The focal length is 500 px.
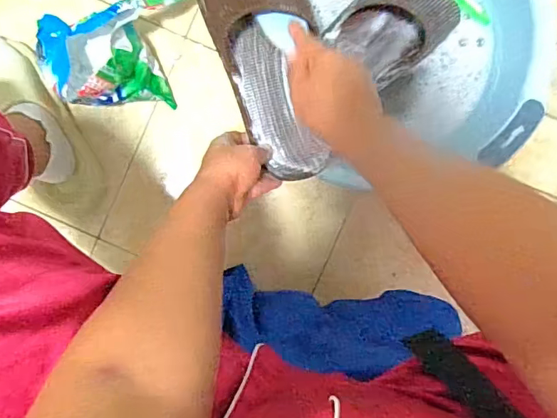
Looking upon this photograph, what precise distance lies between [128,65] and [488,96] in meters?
0.463

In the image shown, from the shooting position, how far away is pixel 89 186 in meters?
0.676

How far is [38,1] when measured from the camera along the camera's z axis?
0.674m

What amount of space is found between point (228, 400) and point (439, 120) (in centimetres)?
48.2

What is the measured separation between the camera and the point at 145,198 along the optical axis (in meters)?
0.708

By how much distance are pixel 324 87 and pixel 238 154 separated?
0.106 m

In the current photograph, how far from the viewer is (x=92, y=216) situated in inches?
26.86

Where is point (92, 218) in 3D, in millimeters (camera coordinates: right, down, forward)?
(-263, 14, 683)

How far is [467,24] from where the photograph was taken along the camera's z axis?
0.655 m

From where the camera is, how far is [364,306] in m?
0.611

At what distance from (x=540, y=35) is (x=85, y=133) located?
585 millimetres

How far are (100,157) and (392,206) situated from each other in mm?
458

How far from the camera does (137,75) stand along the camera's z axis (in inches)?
25.06

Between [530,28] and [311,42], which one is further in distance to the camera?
[530,28]

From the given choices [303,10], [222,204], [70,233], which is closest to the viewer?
[222,204]

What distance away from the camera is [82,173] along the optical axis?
0.670 metres

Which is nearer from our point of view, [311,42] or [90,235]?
[311,42]

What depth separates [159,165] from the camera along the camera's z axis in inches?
27.82

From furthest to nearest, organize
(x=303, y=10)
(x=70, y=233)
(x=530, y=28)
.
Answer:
(x=70, y=233) > (x=530, y=28) > (x=303, y=10)

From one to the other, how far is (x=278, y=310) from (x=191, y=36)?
0.393 m

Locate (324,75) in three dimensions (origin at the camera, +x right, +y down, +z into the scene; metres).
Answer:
(0.039, -0.115, 0.428)

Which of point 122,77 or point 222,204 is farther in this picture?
point 122,77

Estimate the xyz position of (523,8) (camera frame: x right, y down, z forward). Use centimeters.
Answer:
(28.4, -23.5, 59.8)
